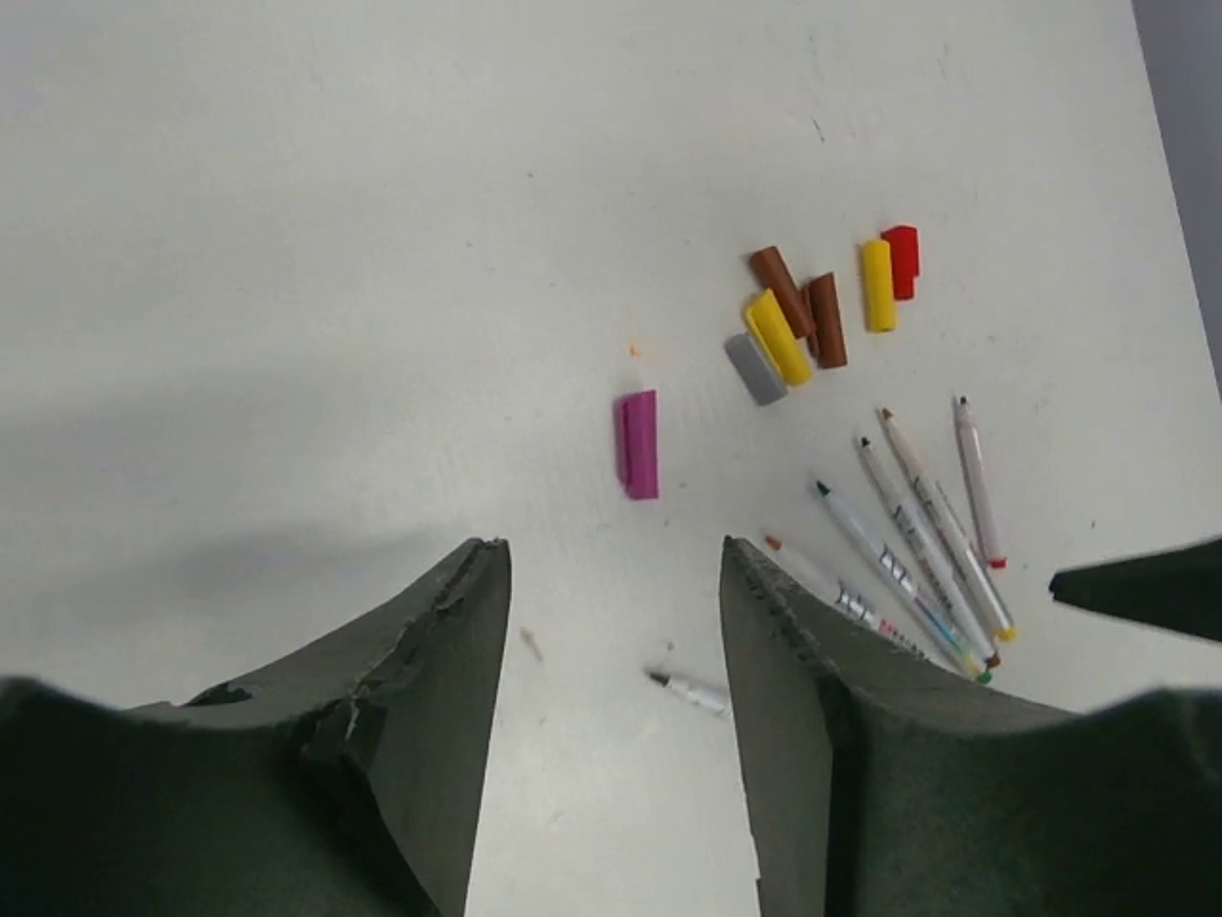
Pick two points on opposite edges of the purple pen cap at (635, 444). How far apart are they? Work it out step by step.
True size ~ 4.0 cm
Edges: (635, 392), (635, 499)
Apparent size = 499 - 392 = 107 px
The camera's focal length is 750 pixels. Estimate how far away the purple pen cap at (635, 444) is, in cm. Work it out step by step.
Depth = focal length * true size / apparent size = 750 * 4.0 / 107 = 28.0 cm
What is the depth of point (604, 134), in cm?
29.8
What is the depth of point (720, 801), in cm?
29.5
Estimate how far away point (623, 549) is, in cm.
28.6
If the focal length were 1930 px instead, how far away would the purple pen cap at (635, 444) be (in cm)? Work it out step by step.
Depth = focal length * true size / apparent size = 1930 * 4.0 / 107 = 72.1 cm
